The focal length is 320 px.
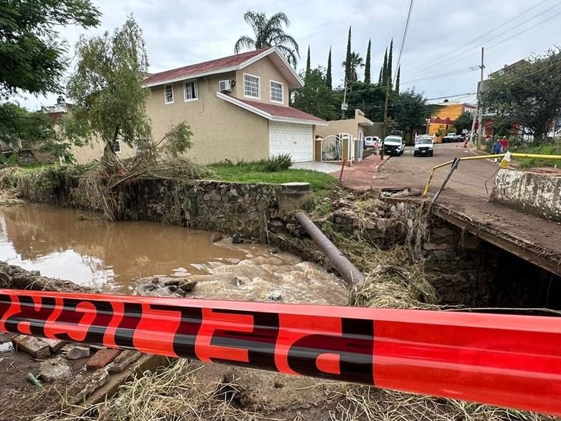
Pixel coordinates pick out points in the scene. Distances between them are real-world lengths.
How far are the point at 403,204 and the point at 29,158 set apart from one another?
7.60 meters

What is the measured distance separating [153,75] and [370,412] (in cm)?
2271

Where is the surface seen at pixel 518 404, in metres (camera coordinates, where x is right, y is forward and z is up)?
(0.85, 1.22, -0.70)

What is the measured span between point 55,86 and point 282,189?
18.2 ft

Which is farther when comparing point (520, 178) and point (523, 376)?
point (520, 178)

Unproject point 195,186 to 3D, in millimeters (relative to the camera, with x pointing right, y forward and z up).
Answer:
(-2972, 10882, 835)

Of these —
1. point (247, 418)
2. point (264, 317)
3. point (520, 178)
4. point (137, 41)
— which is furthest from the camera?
point (137, 41)

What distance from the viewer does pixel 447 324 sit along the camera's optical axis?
4.32ft

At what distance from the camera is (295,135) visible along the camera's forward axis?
18.6 m

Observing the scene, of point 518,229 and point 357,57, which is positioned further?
point 357,57

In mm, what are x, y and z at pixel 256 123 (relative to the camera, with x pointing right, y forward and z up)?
(-1279, 16183, 4471)

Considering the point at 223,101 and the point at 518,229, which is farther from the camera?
the point at 223,101

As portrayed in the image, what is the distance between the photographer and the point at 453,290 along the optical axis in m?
6.03

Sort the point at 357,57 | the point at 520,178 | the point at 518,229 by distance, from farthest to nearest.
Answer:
1. the point at 357,57
2. the point at 520,178
3. the point at 518,229

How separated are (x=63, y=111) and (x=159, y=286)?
1297 cm

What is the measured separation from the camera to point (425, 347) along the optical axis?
133 cm

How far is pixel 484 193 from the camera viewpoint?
28.4ft

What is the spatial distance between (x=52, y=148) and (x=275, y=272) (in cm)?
506

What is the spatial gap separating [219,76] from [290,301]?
14.7 meters

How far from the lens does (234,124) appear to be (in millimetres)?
16750

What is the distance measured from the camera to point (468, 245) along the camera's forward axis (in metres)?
5.69

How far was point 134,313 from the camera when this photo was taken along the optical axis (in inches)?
69.1

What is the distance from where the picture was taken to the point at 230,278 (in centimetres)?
664
